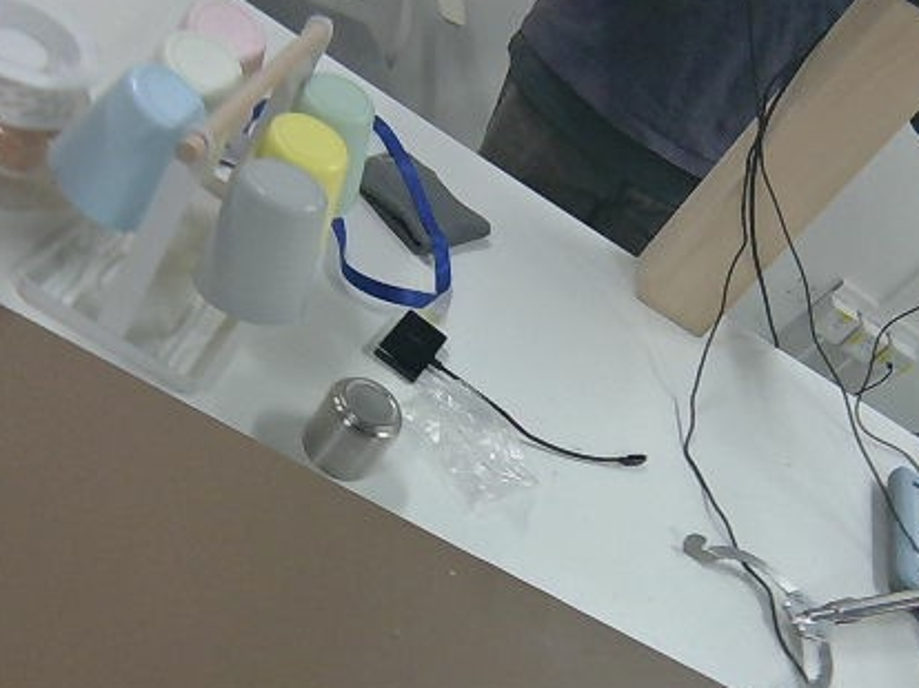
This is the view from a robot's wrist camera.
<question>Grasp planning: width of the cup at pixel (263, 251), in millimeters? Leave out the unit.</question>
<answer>68</answer>
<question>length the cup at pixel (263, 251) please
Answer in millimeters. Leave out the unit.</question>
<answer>103</answer>
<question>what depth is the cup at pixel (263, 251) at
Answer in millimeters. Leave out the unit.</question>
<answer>645</answer>
